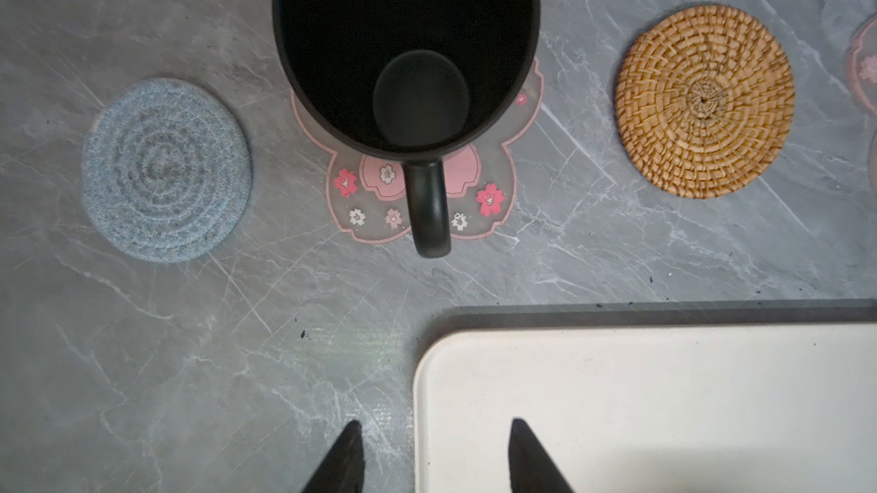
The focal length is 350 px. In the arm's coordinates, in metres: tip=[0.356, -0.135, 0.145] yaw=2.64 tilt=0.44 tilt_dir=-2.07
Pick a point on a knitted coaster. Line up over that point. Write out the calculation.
Knitted coaster: pixel (166, 157)
Spot straight below the gripper: (433, 320)
Error right in the image ≈ -0.165 m
Error up in the image ≈ 0.098 m
Image right, in the arm's axes = (cos(yaw), sin(yaw)) = (cos(2.64), sin(2.64)) = (-0.877, 0.481)
Image up, in the arm's axes = (-sin(yaw), cos(yaw)) = (-0.481, -0.877)
Move = error right * image right + error up * image up = -0.165 * (-0.877, 0.481) + 0.098 * (-0.481, -0.877) = (0.098, -0.165) m
New position = tip + move = (0.356, -0.135) + (0.098, -0.165) = (0.454, -0.300) m
Length of the move = sqrt(0.098^2 + (-0.165)^2) = 0.192 m
Lined up already (within 0.02 m)? 0.192 >= 0.02, so no
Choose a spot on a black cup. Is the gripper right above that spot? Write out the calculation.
Black cup: pixel (440, 55)
Spot straight below the gripper: (433, 320)
Error right in the image ≈ 0.005 m
Error up in the image ≈ 0.150 m
Image right, in the arm's axes = (cos(yaw), sin(yaw)) = (cos(2.64), sin(2.64)) = (-0.877, 0.481)
Image up, in the arm's axes = (-sin(yaw), cos(yaw)) = (-0.481, -0.877)
Move = error right * image right + error up * image up = 0.005 * (-0.877, 0.481) + 0.150 * (-0.481, -0.877) = (-0.077, -0.129) m
New position = tip + move = (0.356, -0.135) + (-0.077, -0.129) = (0.279, -0.264) m
Length of the move = sqrt((-0.077)^2 + (-0.129)^2) = 0.150 m
Lined up (within 0.02 m)? 0.150 >= 0.02, so no
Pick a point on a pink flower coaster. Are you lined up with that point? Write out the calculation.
Pink flower coaster: pixel (363, 185)
Spot straight below the gripper: (433, 320)
Error right in the image ≈ -0.043 m
Error up in the image ≈ 0.081 m
Image right, in the arm's axes = (cos(yaw), sin(yaw)) = (cos(2.64), sin(2.64)) = (-0.877, 0.481)
Image up, in the arm's axes = (-sin(yaw), cos(yaw)) = (-0.481, -0.877)
Move = error right * image right + error up * image up = -0.043 * (-0.877, 0.481) + 0.081 * (-0.481, -0.877) = (-0.001, -0.092) m
New position = tip + move = (0.356, -0.135) + (-0.001, -0.092) = (0.355, -0.227) m
Length of the move = sqrt((-0.001)^2 + (-0.092)^2) = 0.092 m
Lined up (within 0.02 m)? 0.092 >= 0.02, so no
